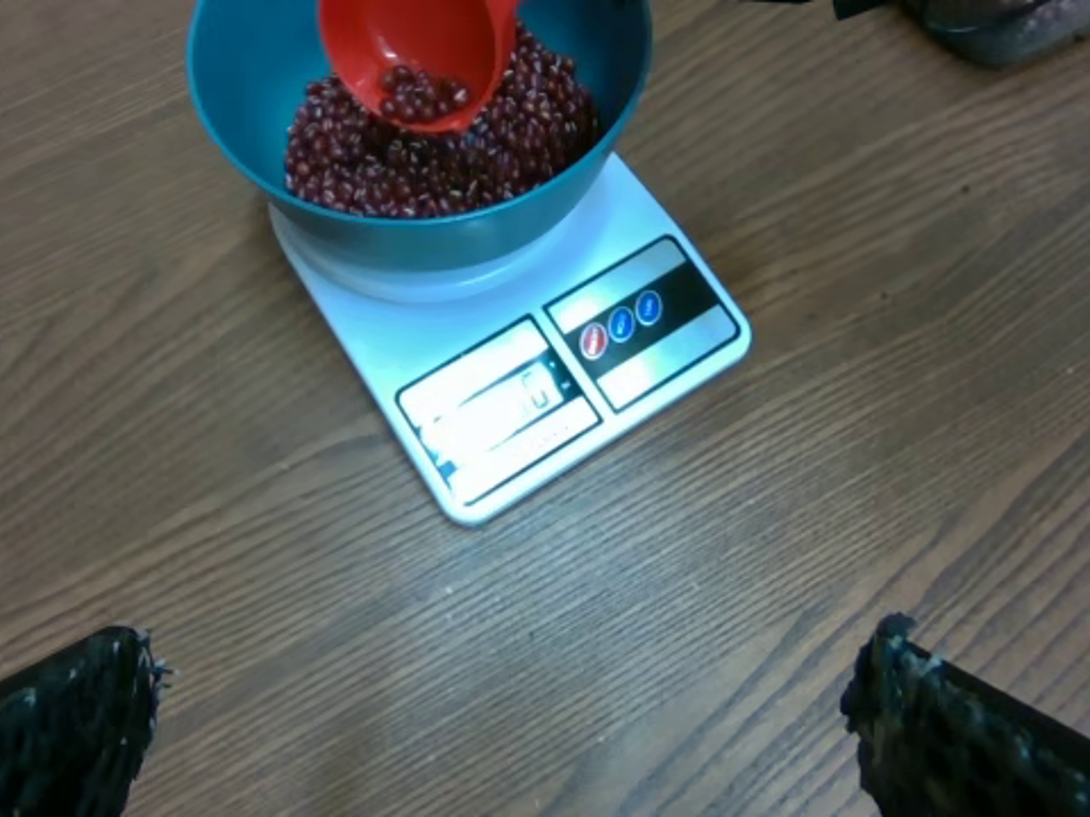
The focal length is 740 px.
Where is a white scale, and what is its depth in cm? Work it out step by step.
Position in the image: (523, 352)
Edges: (362, 376), (653, 199)
Size in the image = sqrt((653 - 362)^2 + (376 - 199)^2) = 341 px
True size: about 15.0 cm
Depth = focal length * true size / size in the image = 740 * 15.0 / 341 = 32.6 cm
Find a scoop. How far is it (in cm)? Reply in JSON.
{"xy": [448, 37], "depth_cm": 25.7}
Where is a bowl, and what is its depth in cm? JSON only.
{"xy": [255, 53], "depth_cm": 29.1}
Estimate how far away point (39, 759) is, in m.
0.07
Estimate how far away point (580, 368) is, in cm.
30.8
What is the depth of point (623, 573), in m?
0.30
